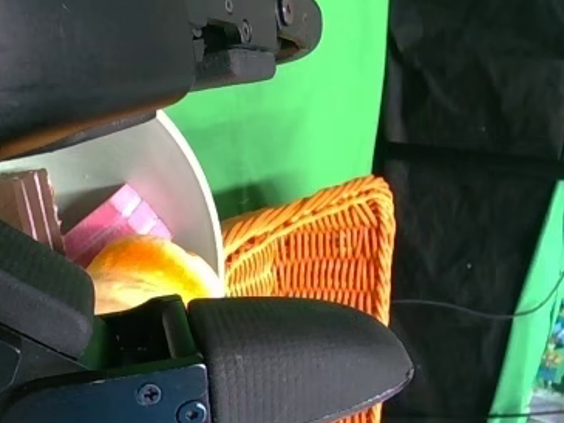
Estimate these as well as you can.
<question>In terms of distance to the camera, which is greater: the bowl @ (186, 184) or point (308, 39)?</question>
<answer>The bowl @ (186, 184)</answer>
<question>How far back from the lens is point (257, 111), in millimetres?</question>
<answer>425 mm</answer>
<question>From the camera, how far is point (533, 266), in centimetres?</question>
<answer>84.1 cm</answer>
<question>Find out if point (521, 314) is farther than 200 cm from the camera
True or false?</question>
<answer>False</answer>
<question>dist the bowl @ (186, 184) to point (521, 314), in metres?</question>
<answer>0.741 m</answer>
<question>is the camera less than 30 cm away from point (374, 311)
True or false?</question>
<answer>False</answer>
